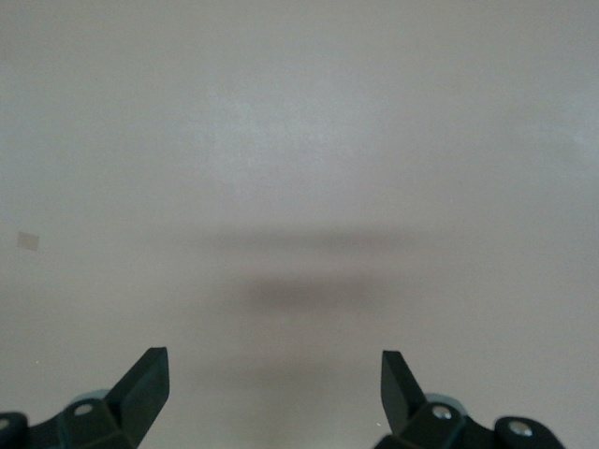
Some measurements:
Please identify which of pixel <226, 364> and pixel <141, 405> is nearest the camera.
a: pixel <226, 364>
b: pixel <141, 405>
b

Could you tell me how far apart pixel <116, 344> and pixel <226, 364> really are?
a: 38 centimetres
b: 17 centimetres
c: 83 centimetres
b

Estimate the camera's range to pixel <558, 112>.
a: 319 centimetres
b: 176 centimetres
c: 53 centimetres
d: 97 centimetres
c

i need the depth for pixel <476, 370>
a: 59 centimetres
b: 92 centimetres
c: 146 centimetres
d: 37 centimetres
a

Please estimate how far pixel <239, 204> lies from pixel <558, 112>.
a: 49 centimetres
b: 29 centimetres
a

